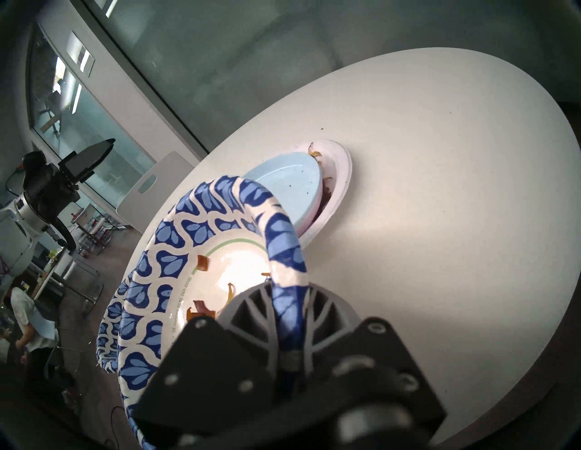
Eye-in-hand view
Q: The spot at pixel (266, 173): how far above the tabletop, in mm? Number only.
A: 25
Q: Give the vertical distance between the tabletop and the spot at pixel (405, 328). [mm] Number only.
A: 0
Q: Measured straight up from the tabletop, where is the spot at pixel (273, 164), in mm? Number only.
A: 32
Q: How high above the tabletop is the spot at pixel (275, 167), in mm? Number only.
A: 28
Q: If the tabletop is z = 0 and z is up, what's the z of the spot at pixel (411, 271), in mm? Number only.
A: 0
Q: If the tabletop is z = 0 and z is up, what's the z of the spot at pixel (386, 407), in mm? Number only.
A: 102
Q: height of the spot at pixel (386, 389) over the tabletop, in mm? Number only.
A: 100
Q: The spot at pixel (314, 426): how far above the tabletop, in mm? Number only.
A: 112
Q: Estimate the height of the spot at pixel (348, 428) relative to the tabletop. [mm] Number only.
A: 108
